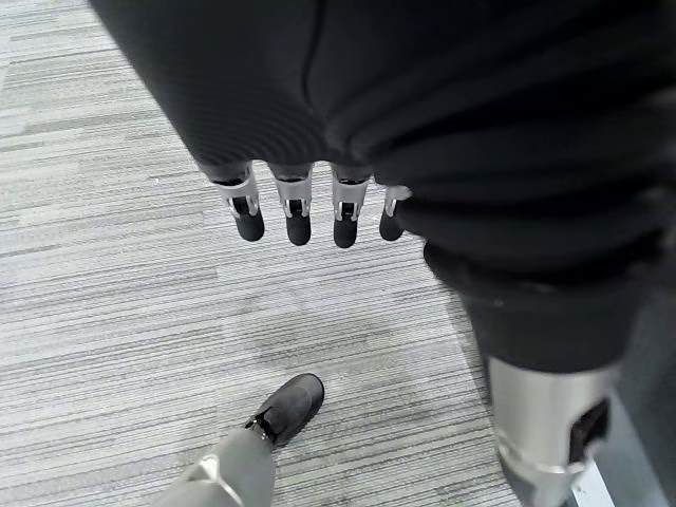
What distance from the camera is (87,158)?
68.9cm

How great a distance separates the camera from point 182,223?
25.34 inches

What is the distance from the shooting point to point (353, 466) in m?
0.51

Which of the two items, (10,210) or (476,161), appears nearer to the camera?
(476,161)

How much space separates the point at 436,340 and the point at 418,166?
0.57 m

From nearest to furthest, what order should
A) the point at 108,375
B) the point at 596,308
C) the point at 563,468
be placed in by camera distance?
1. the point at 596,308
2. the point at 563,468
3. the point at 108,375

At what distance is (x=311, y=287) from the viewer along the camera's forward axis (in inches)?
24.00

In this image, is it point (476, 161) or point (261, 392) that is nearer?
point (476, 161)

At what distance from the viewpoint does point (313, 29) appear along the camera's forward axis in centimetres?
4.8

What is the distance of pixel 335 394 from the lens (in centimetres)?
54.4

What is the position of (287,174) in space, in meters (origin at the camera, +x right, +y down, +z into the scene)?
(-0.016, -0.030, 0.098)

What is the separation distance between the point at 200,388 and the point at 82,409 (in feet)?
0.58

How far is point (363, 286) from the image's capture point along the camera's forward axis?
0.62 metres

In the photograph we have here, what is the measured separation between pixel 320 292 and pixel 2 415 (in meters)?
0.53

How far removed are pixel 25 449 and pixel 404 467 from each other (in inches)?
22.55

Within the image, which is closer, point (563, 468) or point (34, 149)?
point (563, 468)

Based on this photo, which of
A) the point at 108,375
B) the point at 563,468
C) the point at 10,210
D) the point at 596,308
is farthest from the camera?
the point at 10,210

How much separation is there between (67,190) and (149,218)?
184 millimetres

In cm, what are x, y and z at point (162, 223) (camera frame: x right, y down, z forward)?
(-35.2, -10.4, 64.1)

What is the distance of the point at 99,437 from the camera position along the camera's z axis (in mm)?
500

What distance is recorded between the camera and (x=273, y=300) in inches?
23.49

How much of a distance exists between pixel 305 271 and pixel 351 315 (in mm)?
120

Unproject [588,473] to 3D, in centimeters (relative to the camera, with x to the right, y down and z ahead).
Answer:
(28.9, 23.1, 38.0)
